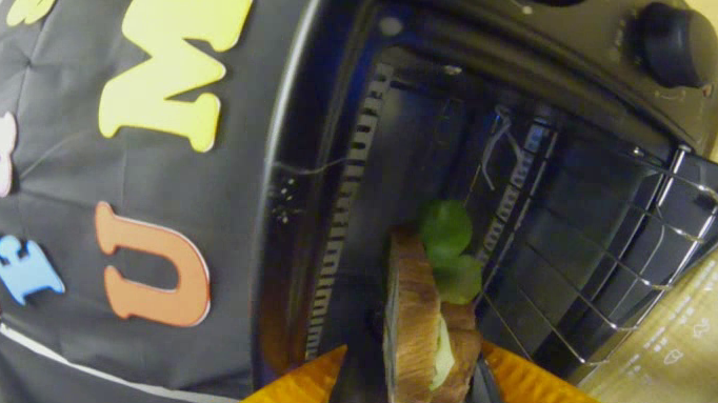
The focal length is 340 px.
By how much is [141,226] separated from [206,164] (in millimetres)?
90

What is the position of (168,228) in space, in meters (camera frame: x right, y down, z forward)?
(-0.157, 0.023, 0.244)

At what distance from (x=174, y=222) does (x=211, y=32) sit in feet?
0.551

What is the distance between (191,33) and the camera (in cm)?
19.8

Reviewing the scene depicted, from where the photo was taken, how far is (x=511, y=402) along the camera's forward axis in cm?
7.6

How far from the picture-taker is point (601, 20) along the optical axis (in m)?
0.067

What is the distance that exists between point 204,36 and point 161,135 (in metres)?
0.089

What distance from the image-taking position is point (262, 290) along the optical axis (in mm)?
96

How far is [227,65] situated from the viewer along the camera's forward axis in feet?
0.688

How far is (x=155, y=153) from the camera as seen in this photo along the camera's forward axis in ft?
0.741

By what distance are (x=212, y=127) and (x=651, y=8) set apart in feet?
0.851

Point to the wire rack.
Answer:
(599, 252)

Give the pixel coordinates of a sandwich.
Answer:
(419, 345)

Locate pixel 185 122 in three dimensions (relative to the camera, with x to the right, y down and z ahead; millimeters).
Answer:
(-129, -66, 220)

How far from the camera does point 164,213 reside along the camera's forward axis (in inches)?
9.48

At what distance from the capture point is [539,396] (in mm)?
75
